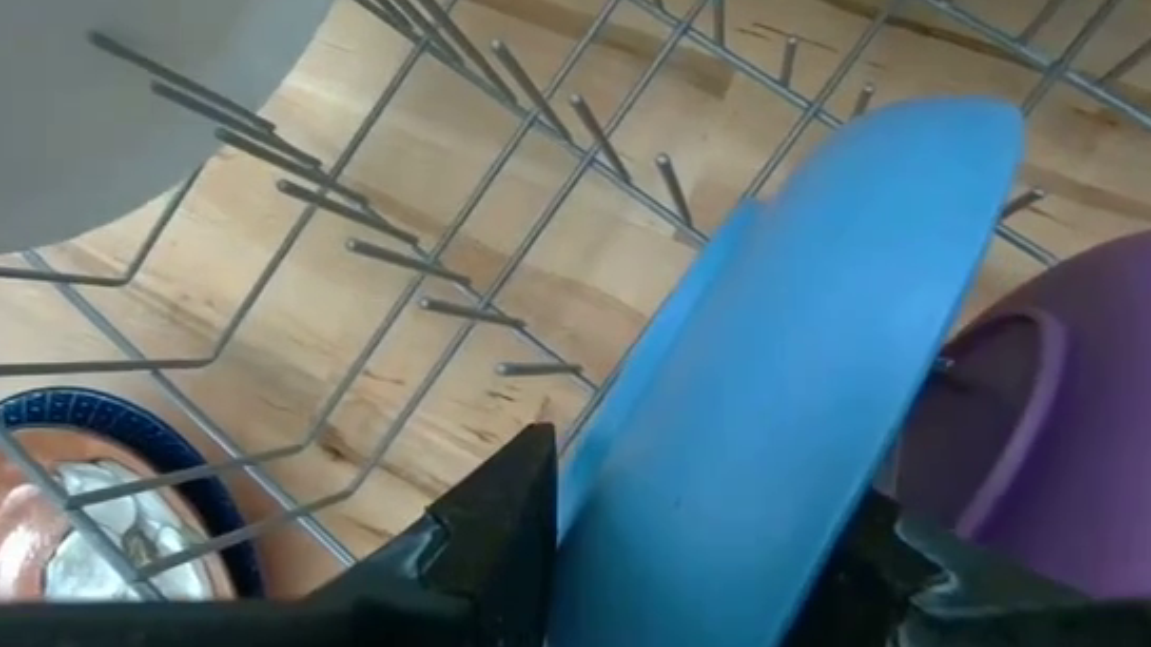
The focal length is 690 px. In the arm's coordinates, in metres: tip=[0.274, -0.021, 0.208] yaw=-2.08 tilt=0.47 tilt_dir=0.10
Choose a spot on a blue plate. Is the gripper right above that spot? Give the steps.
Blue plate: at (757, 420)
Going straight down, the gripper lands at: (651, 447)
Gap right in the image ≈ 0.017 m
Gap up in the image ≈ 0.007 m
Image right, in the arm's axes = (cos(yaw), sin(yaw)) = (cos(-2.08), sin(-2.08)) = (-0.487, -0.873)
Image up, in the arm's axes = (-sin(yaw), cos(yaw)) = (0.873, -0.487)
Move = gap right × image right + gap up × image up = 0.017 × (-0.487, -0.873) + 0.007 × (0.873, -0.487) = (-0.002, -0.018) m
Target = tip + move = (0.274, -0.021) + (-0.002, -0.018) = (0.272, -0.039) m
Length of the move = √((-0.002)² + (-0.018)²) = 0.018 m
Lined up (within 0.02 m)? 0.018 < 0.02, so yes
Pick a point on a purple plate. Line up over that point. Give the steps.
Purple plate: at (1093, 397)
Going straight down, the gripper lands at: (651, 447)
Gap right in the image ≈ 0.074 m
Gap up in the image ≈ 0.008 m
Image right, in the arm's axes = (cos(yaw), sin(yaw)) = (cos(-2.08), sin(-2.08)) = (-0.487, -0.873)
Image up, in the arm's axes = (-sin(yaw), cos(yaw)) = (0.873, -0.487)
Move = gap right × image right + gap up × image up = 0.074 × (-0.487, -0.873) + 0.008 × (0.873, -0.487) = (-0.029, -0.068) m
Target = tip + move = (0.274, -0.021) + (-0.029, -0.068) = (0.245, -0.089) m
Length of the move = √((-0.029)² + (-0.068)²) = 0.074 m
Lined up already (within 0.02 m)? 0.074 ≥ 0.02, so no
